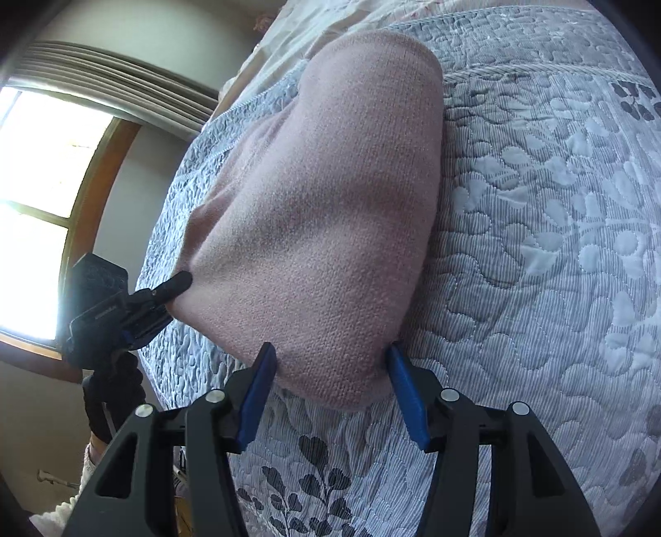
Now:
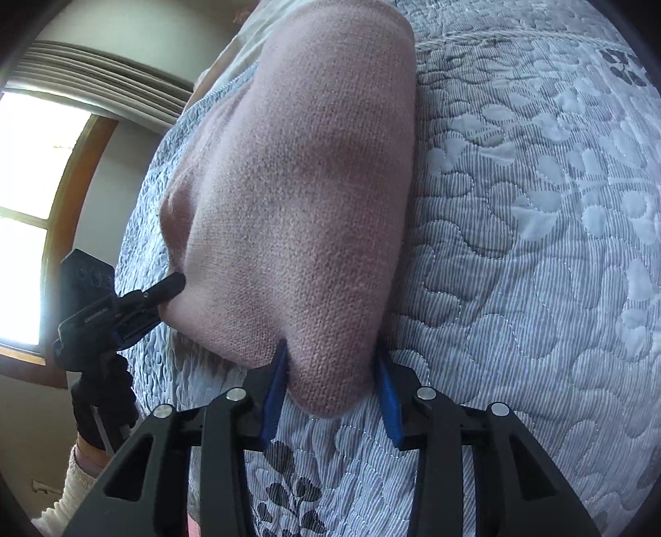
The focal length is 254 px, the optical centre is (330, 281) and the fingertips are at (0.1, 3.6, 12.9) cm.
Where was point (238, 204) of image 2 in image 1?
[283, 222]
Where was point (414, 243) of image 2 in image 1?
[440, 272]
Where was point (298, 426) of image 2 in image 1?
[333, 424]
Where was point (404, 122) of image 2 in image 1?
[432, 164]
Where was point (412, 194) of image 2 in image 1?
[438, 228]
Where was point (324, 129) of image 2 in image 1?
[366, 170]
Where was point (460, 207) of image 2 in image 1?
[479, 244]
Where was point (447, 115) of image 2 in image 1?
[471, 155]
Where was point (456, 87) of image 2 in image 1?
[480, 126]
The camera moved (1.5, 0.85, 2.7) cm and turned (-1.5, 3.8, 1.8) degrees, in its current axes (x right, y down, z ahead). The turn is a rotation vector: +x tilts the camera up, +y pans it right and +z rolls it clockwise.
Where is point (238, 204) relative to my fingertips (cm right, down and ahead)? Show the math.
In image 1: (283, 222)
Lens distortion: too large to triangulate
Depth by eye ≈ 12.7 cm
Right of the camera ≈ -5.0 cm
Down from the camera ≈ -4.2 cm
From the fingertips = (right, down, depth) - fingertips = (-5.0, -4.2, 12.7) - (0.1, 3.6, 12.9) = (-5.1, -7.8, -0.2) cm
If I closed now, would that point be between the fingertips? no
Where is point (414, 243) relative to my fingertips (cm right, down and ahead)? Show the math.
In image 1: (440, 272)
Lens distortion: small
Without the rotation = (440, 272) rotated by (1.5, -3.8, -1.8) degrees = (420, 263)
Parallax in y = 263 - 243 = 20 px
Pixels from centre = 263 - 281 = -18 px
Depth = (focal length × move down - pixels from centre × move ahead) / parallax = (254 × 0.85 - (-18) × 2.7) / 20 = (215.9 - (-48.6)) / 20 = 264.5 / 20 = 13.2 cm
Right of the camera ≈ 4.6 cm
Down from the camera ≈ -2.1 cm
From the fingertips = (right, down, depth) - fingertips = (4.6, -2.1, 13.2) - (0.1, 3.6, 12.9) = (4.5, -5.7, 0.3) cm
If I closed now, would that point be between the fingertips? no
